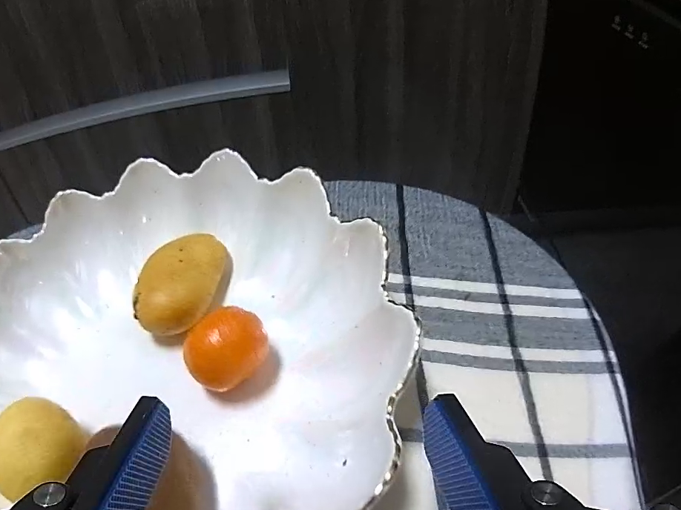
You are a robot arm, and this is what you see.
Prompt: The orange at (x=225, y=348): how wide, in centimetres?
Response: Around 4.4 centimetres.

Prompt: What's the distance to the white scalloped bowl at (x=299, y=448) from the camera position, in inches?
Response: Around 8.6 inches.

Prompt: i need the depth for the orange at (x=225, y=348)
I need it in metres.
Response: Around 0.219 metres.

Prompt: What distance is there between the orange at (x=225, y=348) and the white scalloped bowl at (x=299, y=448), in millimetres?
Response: Around 63 millimetres.

